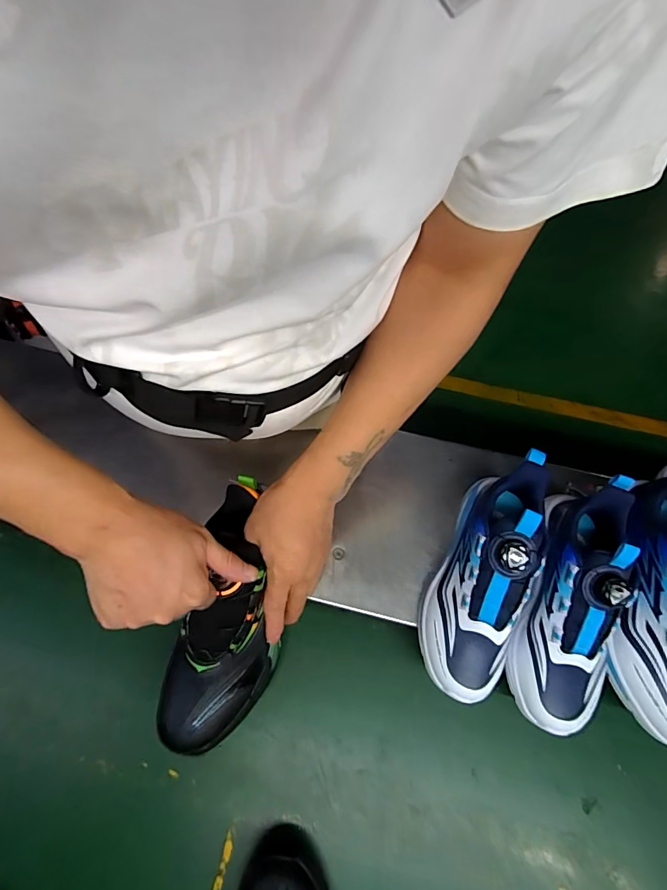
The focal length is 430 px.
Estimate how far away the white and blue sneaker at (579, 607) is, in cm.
44.3
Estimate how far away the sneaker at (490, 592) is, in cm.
44.3
